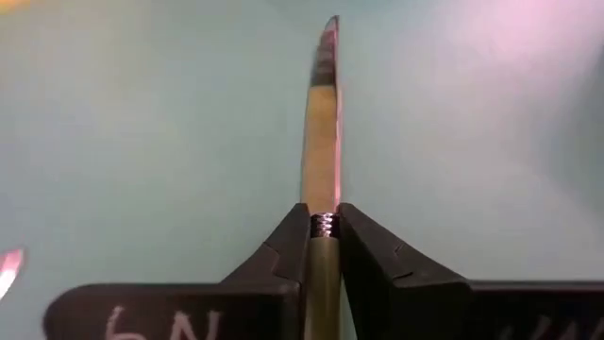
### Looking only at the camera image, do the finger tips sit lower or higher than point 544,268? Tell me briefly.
In the camera image, the finger tips appear higher than point 544,268.

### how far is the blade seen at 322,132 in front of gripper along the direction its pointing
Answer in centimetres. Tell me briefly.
2.9 centimetres.

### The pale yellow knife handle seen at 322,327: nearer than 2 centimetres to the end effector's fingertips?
No.

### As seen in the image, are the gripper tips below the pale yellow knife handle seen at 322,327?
No.

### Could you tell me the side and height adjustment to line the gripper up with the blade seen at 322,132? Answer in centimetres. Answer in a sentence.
Shift it 0.1 centimetres to the left and 2.6 centimetres up.

